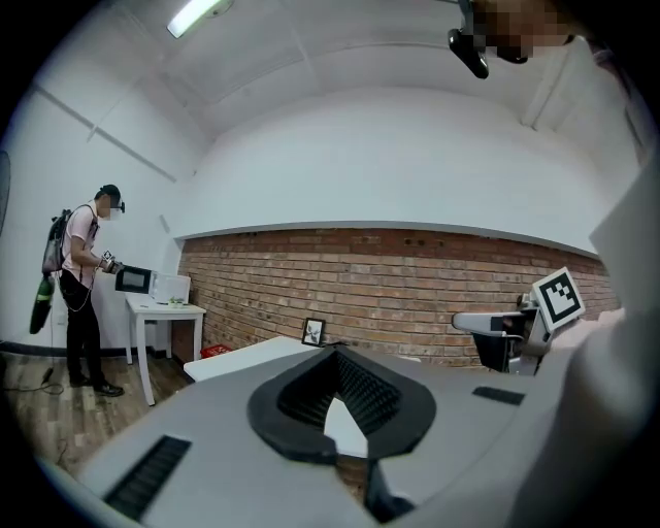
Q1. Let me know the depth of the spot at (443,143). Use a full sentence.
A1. The depth of the spot at (443,143) is 73.2cm.

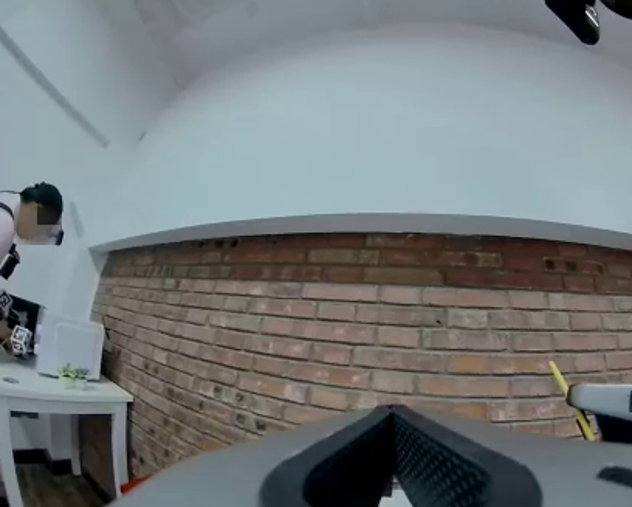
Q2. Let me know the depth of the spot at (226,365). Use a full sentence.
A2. The depth of the spot at (226,365) is 71.8cm.

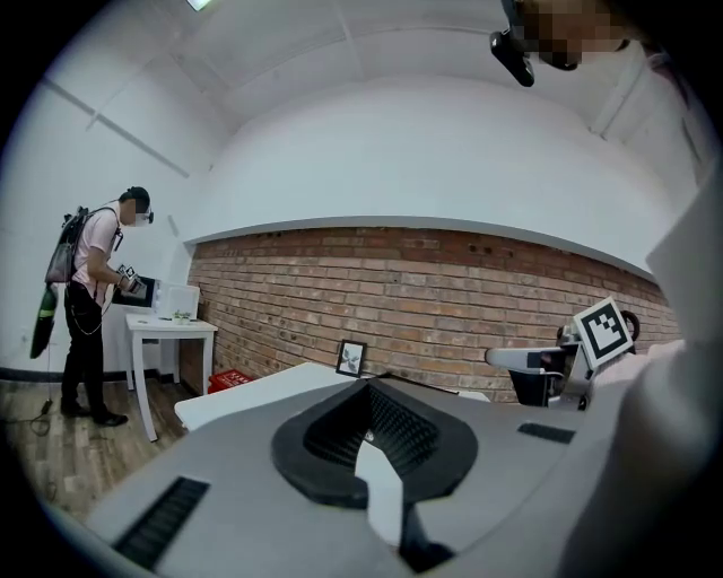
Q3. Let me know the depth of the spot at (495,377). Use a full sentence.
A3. The depth of the spot at (495,377) is 56.5cm.

